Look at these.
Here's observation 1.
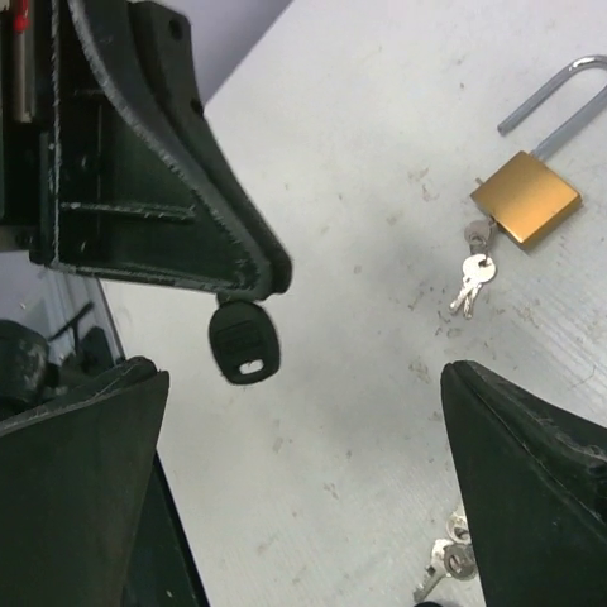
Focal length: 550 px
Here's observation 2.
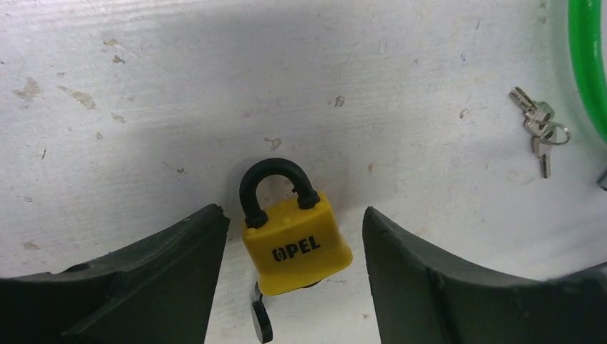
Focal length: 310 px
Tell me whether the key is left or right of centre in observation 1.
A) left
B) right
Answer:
B
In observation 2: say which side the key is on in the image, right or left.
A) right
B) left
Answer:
A
